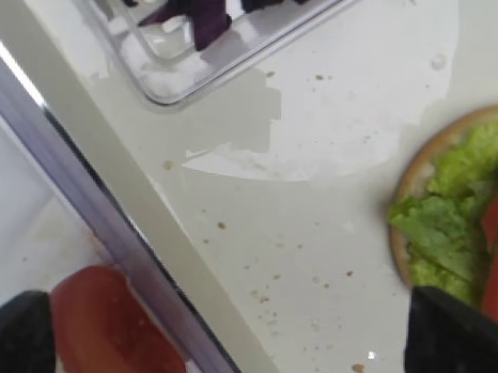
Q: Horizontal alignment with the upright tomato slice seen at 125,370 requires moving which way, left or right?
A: left
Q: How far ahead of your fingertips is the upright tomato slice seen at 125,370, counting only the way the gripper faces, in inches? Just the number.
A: 1.5
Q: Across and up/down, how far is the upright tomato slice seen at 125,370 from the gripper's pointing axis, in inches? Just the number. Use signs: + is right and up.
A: (-1.3, -1.7)
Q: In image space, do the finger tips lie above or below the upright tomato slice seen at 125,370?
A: above
